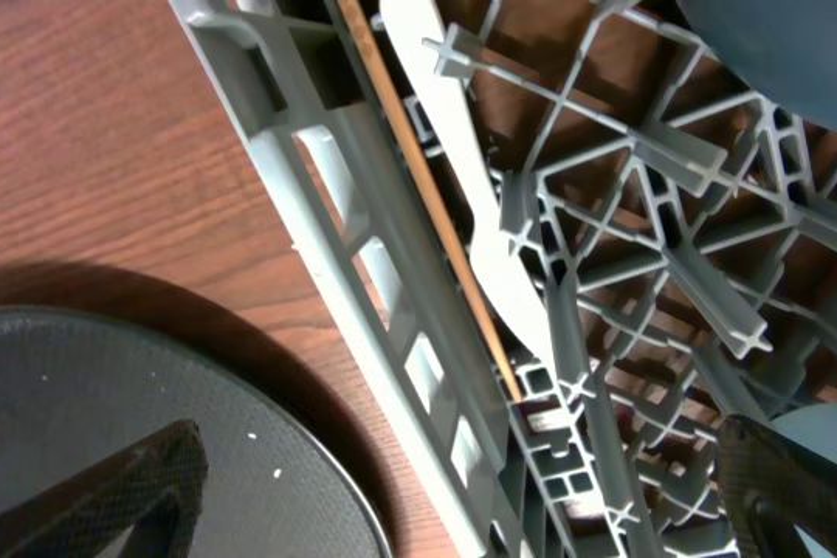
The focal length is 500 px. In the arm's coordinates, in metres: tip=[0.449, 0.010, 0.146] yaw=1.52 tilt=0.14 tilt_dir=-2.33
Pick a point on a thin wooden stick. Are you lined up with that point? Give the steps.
Thin wooden stick: at (473, 292)
Going straight down, the gripper lands at: (492, 261)
Offset right in the picture: about -0.009 m
Offset up in the picture: about -0.017 m
Picture right, in the arm's axes = (cos(yaw), sin(yaw)) = (cos(1.52), sin(1.52)) = (0.051, 0.999)
Picture up, in the arm's axes = (-sin(yaw), cos(yaw)) = (-0.999, 0.051)
Move = offset right * picture right + offset up * picture up = -0.009 * (0.051, 0.999) + (-0.017) * (-0.999, 0.051) = (0.017, -0.010) m
Goal = tip + move = (0.449, 0.010) + (0.017, -0.010) = (0.466, 0.000) m
Length of the move = sqrt(0.017^2 + (-0.010)^2) = 0.01972 m
Lined up (within 0.02 m)? 0.01972 < 0.02, so yes
